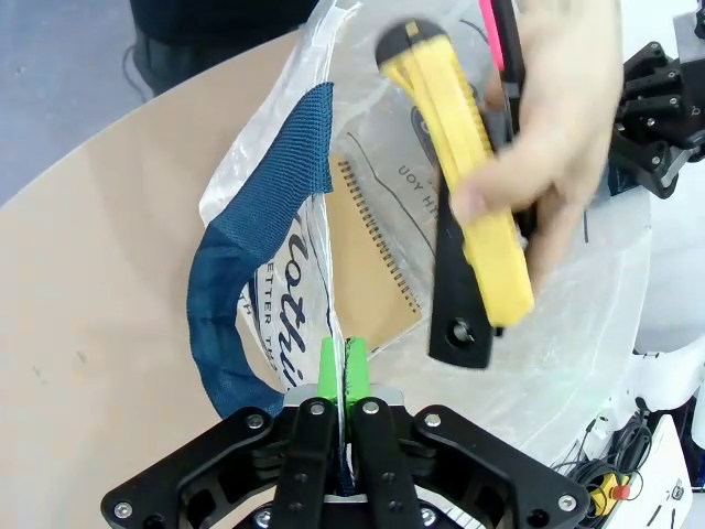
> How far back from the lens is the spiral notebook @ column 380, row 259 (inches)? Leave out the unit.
15.6
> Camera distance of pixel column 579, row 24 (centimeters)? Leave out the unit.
13.1
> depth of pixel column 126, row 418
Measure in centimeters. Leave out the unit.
33.6
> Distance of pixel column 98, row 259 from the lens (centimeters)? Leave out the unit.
36.1
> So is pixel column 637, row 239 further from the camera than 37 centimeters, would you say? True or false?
false
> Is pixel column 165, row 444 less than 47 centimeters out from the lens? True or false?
true
